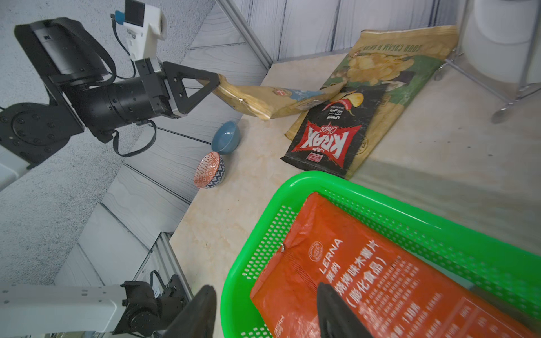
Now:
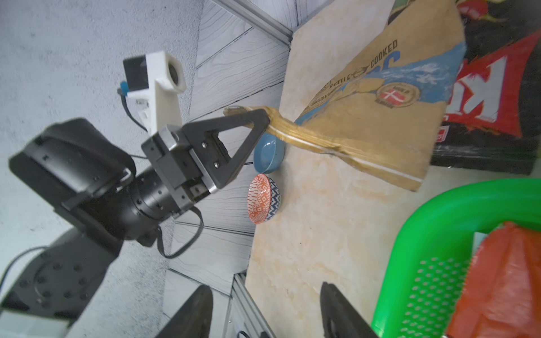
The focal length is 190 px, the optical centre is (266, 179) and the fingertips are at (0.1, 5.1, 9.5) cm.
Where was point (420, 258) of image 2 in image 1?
[282, 204]
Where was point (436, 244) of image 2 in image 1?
[289, 199]
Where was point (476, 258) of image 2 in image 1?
[303, 208]
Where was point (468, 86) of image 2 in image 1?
[335, 139]
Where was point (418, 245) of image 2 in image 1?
[283, 198]
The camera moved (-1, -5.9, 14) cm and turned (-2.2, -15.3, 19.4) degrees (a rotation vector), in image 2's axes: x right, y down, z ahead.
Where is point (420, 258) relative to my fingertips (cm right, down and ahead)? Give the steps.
Same point in image 1: (282, 204)
Lens distortion: small
With the camera's turn undone = (282, 204) rotated by (2.2, 15.3, -19.4) degrees = (341, 182)
Shift in x = 341 - 420 = -79 px
Pixels from centre = 341 - 266 = 75 px
Depth = (focal length * move right - pixels from centre * move ahead) / shift = (190 * (-1) - 75 * 14) / (-79) = (-190 - 1050) / (-79) = -1240 / (-79) = 15.7 cm
Right of the camera ~ 12.7 cm
Down from the camera ~ 6.0 cm
Offset = (right, down, depth) - fingertips = (12.7, 6.0, 15.7) - (0.1, 5.1, 9.5) = (12.6, 0.9, 6.2) cm
Would closing now pinch that exact spot? no
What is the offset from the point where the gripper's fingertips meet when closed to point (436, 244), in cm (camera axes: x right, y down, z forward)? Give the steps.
Same point in image 1: (289, 199)
Lens distortion: small
With the camera's turn undone = (289, 199) rotated by (2.2, 15.3, -19.4) degrees = (347, 175)
Shift in x = 347 - 436 = -89 px
Pixels from centre = 347 - 266 = 81 px
Depth = (focal length * move right - pixels from centre * move ahead) / shift = (190 * (-1) - 81 * 14) / (-89) = (-190 - 1134) / (-89) = -1324 / (-89) = 14.9 cm
Right of the camera ~ 13.4 cm
Down from the camera ~ 4.7 cm
Offset = (right, down, depth) - fingertips = (13.4, 4.7, 14.9) - (0.1, 5.1, 9.5) = (13.3, -0.4, 5.4) cm
Would closing now pinch that exact spot? no
